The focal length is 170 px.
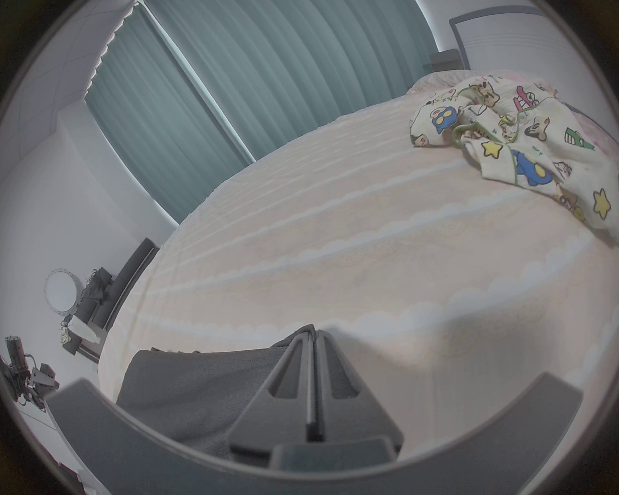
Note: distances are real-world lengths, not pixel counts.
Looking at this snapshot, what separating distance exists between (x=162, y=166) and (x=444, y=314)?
239.6 cm

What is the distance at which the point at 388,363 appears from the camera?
0.247ft

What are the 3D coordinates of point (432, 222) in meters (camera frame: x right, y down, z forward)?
(0.102, -0.021, 0.119)

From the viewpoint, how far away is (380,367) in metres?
0.08

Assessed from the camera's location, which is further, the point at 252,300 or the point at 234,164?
the point at 234,164

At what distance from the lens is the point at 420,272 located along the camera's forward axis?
10.0 centimetres

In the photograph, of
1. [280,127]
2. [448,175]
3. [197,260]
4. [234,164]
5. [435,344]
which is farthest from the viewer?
[234,164]

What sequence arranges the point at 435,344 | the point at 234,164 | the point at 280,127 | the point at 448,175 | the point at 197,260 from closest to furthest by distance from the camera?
the point at 435,344 → the point at 448,175 → the point at 197,260 → the point at 280,127 → the point at 234,164

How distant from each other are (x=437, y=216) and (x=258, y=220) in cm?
25.8

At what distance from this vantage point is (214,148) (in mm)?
1317

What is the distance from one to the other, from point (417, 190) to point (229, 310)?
237mm

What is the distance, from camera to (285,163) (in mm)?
521

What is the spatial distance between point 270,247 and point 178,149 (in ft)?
6.47

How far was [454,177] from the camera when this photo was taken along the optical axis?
0.14 metres

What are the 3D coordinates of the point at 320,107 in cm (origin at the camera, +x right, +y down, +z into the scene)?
(8.8, -107.1, 104.3)

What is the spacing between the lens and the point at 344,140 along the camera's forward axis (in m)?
0.40

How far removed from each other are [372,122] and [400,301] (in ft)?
1.85

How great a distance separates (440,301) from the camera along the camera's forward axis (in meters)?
0.08

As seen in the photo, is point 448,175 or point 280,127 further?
point 280,127

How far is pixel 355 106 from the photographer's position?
3.336 ft

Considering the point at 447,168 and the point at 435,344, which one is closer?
the point at 435,344

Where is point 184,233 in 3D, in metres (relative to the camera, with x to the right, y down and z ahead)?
(-0.541, -0.062, 0.623)

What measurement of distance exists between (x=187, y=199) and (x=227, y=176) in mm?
706
